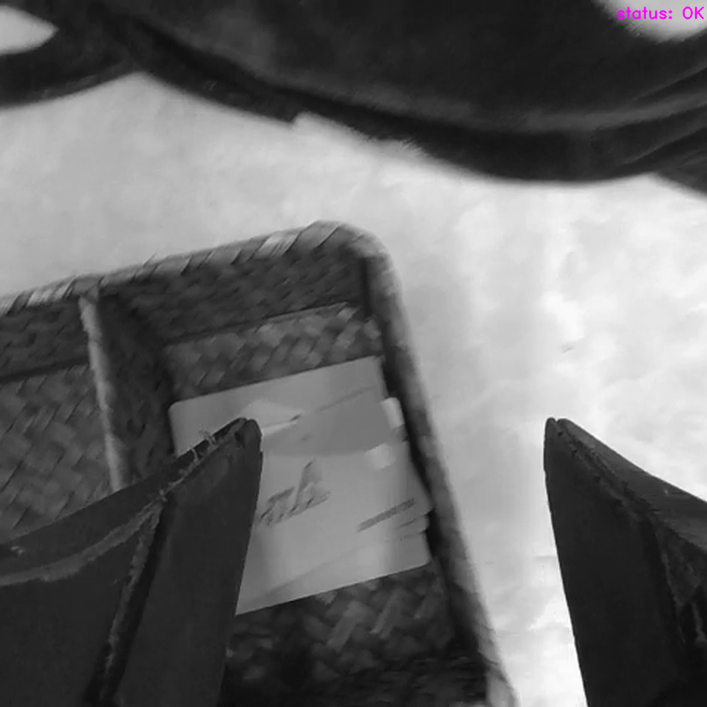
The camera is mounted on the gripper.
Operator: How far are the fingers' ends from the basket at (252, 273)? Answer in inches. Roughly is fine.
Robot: The basket at (252, 273) is 4in away.
